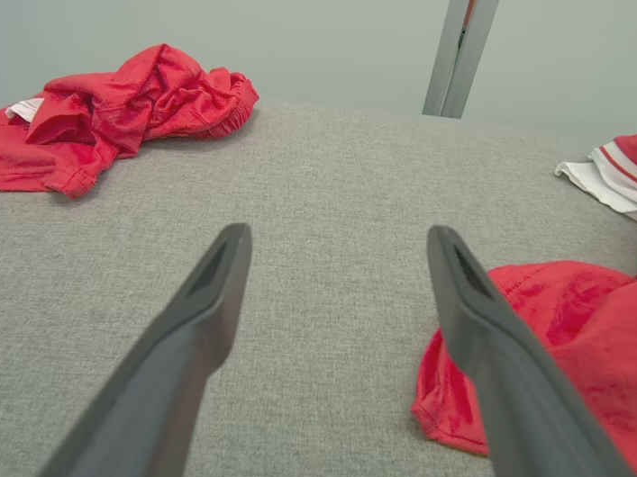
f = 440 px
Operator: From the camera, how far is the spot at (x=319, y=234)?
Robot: Looks like 11.1 in.
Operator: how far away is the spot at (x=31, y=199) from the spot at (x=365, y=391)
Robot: Straight line: 9.6 in.
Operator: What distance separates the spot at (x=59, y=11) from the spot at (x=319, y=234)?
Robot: It comes to 27.5 in.
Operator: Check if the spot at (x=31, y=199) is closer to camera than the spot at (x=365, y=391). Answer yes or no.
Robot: no
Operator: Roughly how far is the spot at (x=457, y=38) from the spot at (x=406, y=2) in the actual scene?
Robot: That's roughly 4.2 in.
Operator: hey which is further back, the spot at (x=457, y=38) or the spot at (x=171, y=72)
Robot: The spot at (x=457, y=38) lies farther out.
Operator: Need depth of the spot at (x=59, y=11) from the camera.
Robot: Close to 27.4 in.
